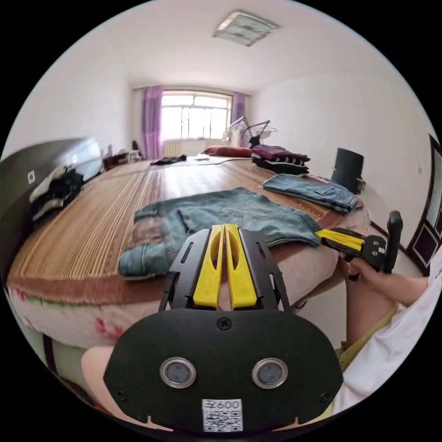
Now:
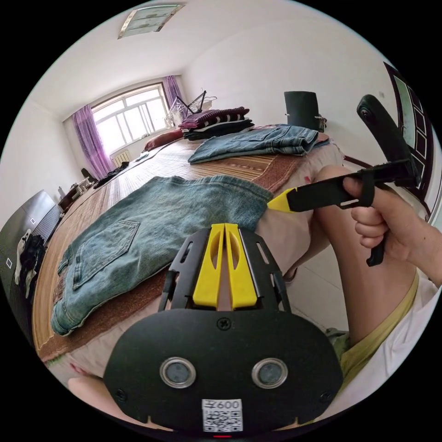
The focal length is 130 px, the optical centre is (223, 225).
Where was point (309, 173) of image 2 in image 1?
[345, 226]
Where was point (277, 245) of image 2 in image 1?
[324, 260]
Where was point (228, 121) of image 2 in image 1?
[292, 163]
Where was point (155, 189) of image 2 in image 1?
[243, 196]
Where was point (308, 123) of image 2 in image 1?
[349, 182]
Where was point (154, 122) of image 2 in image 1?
[212, 130]
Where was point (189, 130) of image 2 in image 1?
[260, 157]
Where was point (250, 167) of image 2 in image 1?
[312, 211]
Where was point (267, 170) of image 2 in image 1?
[323, 217]
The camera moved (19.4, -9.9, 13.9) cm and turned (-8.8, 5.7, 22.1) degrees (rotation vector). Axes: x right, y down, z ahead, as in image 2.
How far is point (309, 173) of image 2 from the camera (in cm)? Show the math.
Match in image 1: (345, 226)
Lens distortion: too large to triangulate
Depth ≈ 30.4 cm
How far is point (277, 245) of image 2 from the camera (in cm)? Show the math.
Match in image 1: (324, 260)
Lens distortion: too large to triangulate
Depth ≈ 22.9 cm
